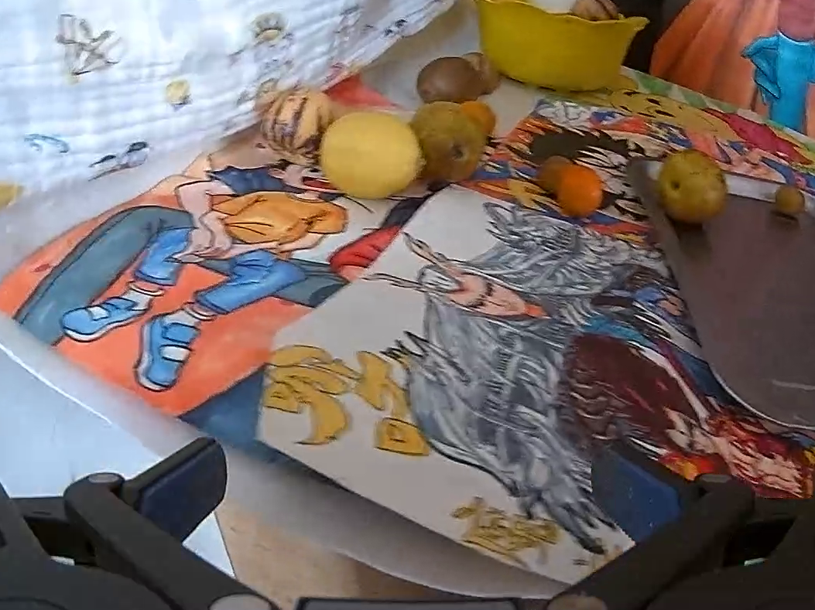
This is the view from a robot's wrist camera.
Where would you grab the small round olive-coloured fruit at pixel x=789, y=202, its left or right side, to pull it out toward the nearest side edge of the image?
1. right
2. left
1
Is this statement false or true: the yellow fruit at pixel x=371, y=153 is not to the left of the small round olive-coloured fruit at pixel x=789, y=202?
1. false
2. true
1
